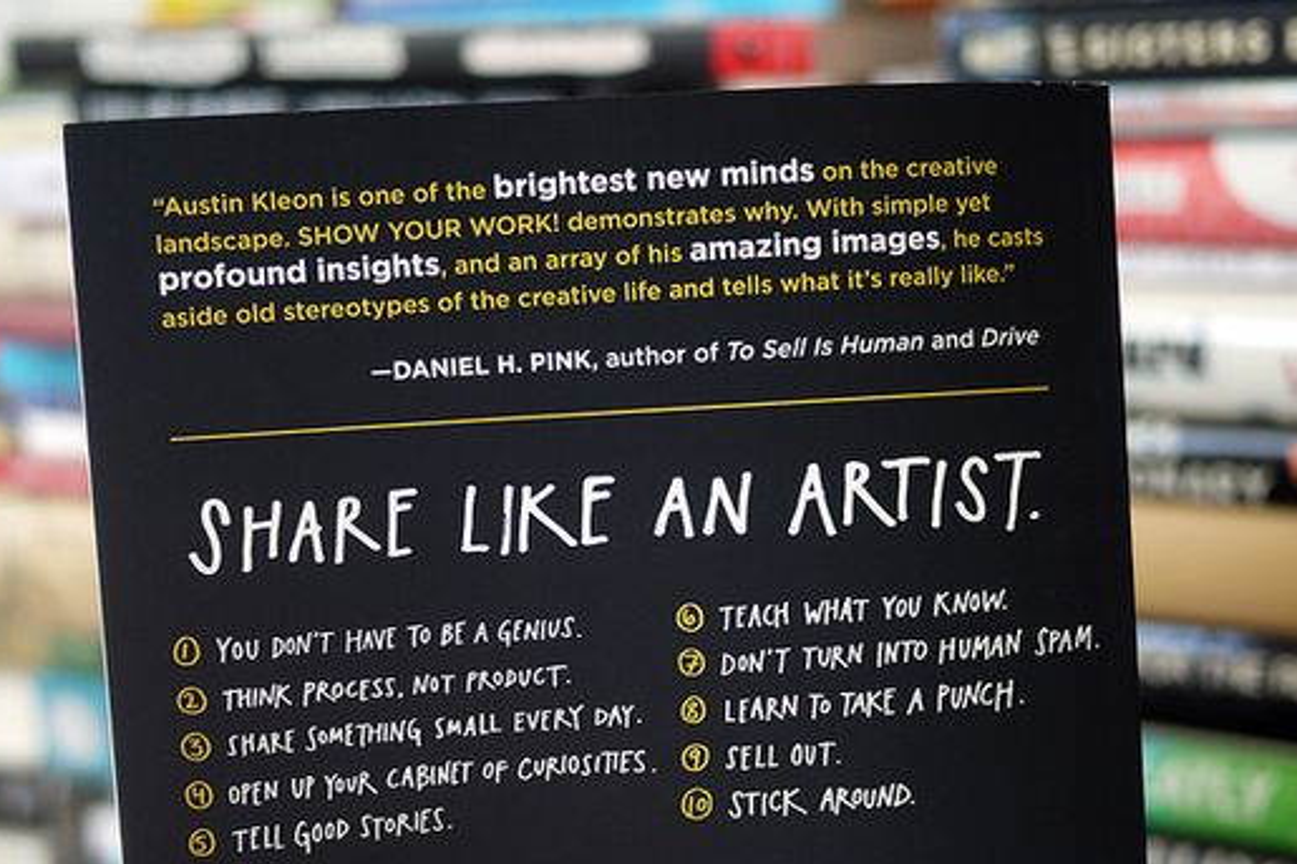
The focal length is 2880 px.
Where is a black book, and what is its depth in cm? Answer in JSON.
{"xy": [613, 608], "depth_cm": 42.1}
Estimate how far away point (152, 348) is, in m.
0.412
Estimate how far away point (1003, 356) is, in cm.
41.9
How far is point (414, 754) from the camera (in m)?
0.422
